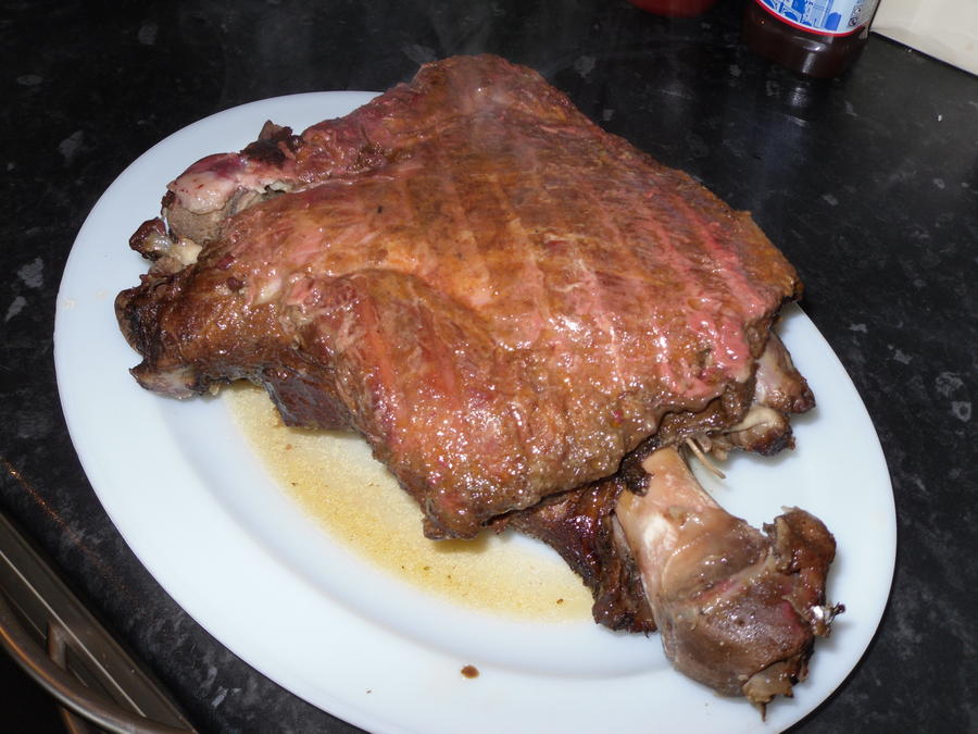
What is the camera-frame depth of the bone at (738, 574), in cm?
34.0
